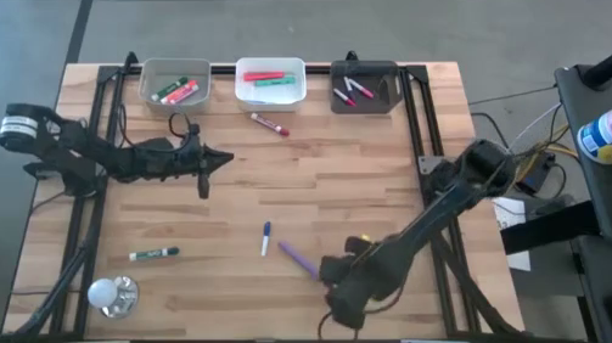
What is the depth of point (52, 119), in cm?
74.0
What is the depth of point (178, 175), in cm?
92.0
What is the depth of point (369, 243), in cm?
87.3
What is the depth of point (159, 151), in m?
0.821
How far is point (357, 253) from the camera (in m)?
0.860
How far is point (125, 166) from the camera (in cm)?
85.2
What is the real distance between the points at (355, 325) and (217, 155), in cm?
47.2
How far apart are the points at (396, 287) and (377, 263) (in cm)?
5.3
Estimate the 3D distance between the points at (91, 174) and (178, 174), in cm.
21.2
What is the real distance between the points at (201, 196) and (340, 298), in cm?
36.3
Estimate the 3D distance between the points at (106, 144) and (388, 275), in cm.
60.0
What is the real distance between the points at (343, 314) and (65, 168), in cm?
64.1
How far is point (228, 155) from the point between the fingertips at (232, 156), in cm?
1.5
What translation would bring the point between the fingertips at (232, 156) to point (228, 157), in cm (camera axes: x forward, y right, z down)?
-1.4, -1.1, 0.2
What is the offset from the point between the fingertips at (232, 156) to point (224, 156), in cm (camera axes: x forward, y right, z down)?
-1.5, -2.0, -0.1
